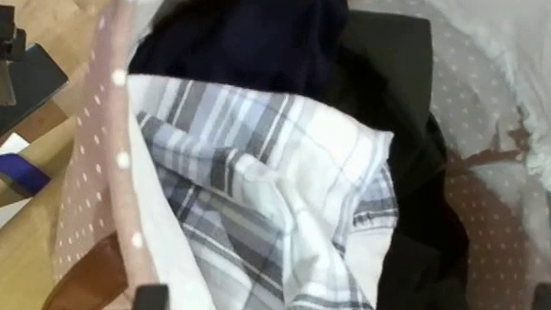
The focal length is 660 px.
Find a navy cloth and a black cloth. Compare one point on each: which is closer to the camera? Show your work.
Navy cloth: pixel (243, 35), depth: about 37.1 cm
Black cloth: pixel (419, 298), depth: about 51.7 cm
Depths: 37.1 < 51.7
Closer: navy cloth
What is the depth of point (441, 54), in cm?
49.7
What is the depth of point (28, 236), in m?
0.647
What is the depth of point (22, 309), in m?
0.642
